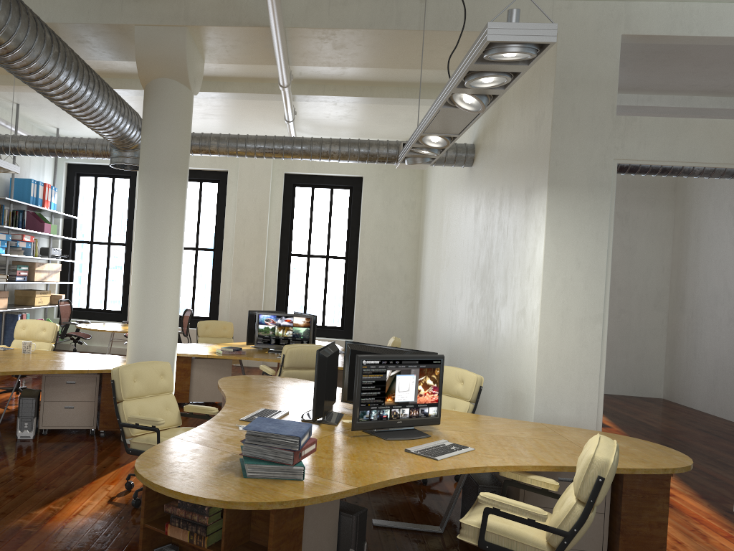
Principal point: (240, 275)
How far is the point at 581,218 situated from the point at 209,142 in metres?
4.92

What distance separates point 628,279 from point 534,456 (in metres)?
9.87

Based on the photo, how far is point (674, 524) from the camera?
5.13 meters

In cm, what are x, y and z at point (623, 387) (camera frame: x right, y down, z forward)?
(731, 213, 1213)

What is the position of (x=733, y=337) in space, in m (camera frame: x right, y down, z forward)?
(7.88, 0.99, 10.15)

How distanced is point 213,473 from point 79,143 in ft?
24.8

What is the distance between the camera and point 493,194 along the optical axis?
7.47 m

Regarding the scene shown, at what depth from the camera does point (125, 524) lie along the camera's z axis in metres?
4.39

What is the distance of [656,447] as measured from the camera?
4.54 m

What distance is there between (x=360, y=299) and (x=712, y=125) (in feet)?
24.8

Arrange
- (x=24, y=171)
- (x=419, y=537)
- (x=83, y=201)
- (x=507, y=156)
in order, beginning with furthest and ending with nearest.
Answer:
1. (x=83, y=201)
2. (x=24, y=171)
3. (x=507, y=156)
4. (x=419, y=537)

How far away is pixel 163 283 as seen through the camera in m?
6.43

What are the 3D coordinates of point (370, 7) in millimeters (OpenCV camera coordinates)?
(1212, -2491, 5914)

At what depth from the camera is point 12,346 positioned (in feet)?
27.5

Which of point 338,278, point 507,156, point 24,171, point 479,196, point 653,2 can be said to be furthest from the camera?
point 338,278

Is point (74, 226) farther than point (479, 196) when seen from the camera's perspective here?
Yes

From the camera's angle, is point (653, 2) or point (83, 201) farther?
point (83, 201)

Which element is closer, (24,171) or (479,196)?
(479,196)

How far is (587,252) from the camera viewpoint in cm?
567

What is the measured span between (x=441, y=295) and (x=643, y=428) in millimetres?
3309

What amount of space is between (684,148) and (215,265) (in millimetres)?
8881

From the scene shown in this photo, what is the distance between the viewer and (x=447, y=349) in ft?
30.8

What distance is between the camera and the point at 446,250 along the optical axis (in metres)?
9.94
